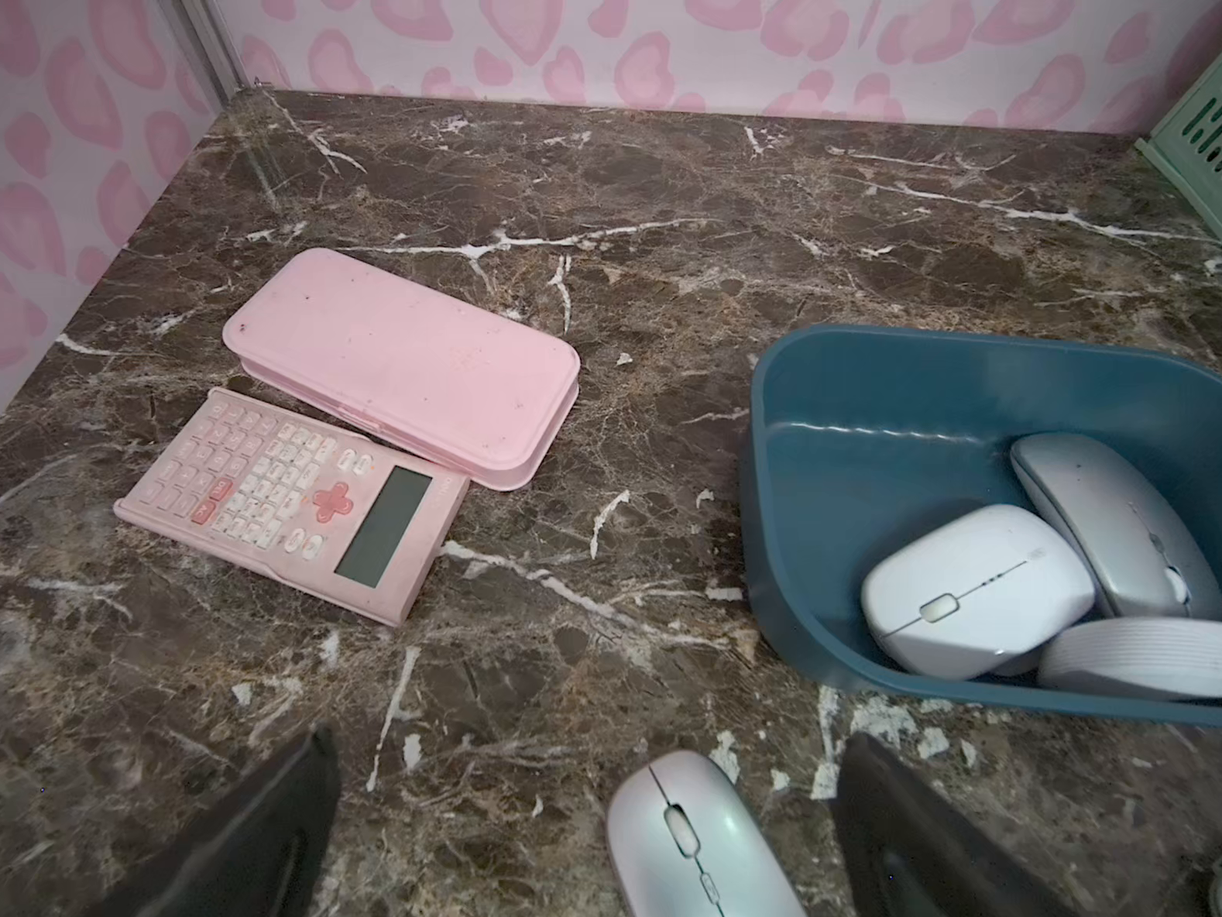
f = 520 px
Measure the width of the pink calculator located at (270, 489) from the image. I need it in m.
0.080 metres

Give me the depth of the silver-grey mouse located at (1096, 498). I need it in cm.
26.2 centimetres

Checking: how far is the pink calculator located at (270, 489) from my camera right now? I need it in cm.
26.6 centimetres

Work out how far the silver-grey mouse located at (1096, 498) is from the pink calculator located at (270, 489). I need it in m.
0.419 metres

